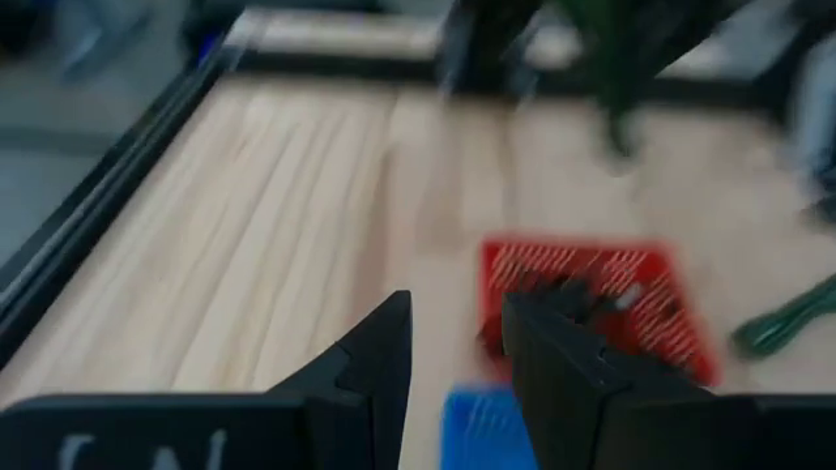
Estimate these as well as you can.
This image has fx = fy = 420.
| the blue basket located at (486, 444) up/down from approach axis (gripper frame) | down 17.5 cm |
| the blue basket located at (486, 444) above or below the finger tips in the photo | below |
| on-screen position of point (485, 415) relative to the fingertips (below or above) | below |
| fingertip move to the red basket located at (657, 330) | right 15.6 cm, down 10.7 cm, forward 16.1 cm |
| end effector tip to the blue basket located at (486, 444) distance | 21.9 cm |
